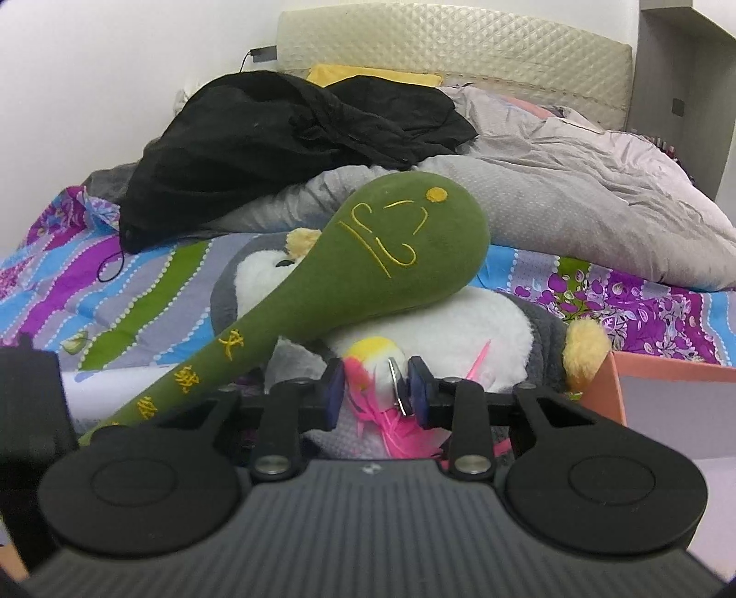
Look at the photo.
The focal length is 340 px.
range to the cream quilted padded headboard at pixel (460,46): 1.29 metres.
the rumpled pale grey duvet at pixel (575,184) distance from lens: 0.41 metres.
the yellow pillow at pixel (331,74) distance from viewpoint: 1.39 metres.
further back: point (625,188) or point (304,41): Point (304,41).
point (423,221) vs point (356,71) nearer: Point (423,221).
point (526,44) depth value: 1.19 metres.
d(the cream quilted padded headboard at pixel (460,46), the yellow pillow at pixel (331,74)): 0.63 metres.
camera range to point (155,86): 1.21 metres.
